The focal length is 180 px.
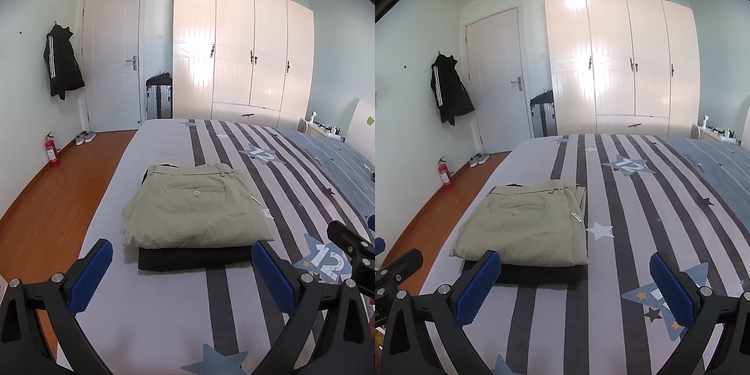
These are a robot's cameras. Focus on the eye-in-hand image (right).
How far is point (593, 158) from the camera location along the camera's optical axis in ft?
2.579

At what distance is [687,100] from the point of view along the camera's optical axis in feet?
4.352

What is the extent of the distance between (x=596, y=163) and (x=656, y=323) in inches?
24.83

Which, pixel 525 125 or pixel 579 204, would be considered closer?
pixel 579 204

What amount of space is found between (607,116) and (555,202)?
4.686ft

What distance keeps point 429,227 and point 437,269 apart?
1.169 meters

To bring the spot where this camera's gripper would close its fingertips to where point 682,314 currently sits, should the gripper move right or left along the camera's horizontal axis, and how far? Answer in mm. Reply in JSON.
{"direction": "right", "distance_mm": 43}

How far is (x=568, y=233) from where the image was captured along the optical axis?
0.317 meters

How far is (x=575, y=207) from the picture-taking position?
0.386m

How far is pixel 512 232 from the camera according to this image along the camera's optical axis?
329 mm

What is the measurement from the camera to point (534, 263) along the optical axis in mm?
292

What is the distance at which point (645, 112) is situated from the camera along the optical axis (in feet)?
4.868

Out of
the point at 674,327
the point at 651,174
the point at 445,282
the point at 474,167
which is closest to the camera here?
the point at 674,327

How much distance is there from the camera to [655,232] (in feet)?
1.273

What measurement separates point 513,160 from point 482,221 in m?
0.568

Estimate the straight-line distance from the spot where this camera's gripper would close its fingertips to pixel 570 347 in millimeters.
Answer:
220

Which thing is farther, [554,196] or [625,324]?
[554,196]

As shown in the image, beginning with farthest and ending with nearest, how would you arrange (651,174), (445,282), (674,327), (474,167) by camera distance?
(474,167) → (651,174) → (445,282) → (674,327)

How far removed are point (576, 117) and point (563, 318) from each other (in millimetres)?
1620

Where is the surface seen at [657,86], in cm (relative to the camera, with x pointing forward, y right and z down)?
(132.3, 86.9, -99.0)

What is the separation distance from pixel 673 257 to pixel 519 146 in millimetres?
1005

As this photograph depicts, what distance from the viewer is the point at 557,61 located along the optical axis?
1.330 metres

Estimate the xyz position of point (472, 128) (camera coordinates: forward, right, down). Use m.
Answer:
(2.176, -1.257, -0.845)

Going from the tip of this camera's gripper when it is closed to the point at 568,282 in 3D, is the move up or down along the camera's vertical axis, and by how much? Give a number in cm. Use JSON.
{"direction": "down", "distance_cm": 12.5}

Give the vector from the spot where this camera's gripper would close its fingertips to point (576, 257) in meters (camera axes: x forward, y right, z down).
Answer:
(0.163, 0.015, 0.073)

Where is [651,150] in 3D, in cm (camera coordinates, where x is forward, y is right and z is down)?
(82.5, 45.4, -19.6)

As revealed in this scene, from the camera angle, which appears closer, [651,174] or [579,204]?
[579,204]
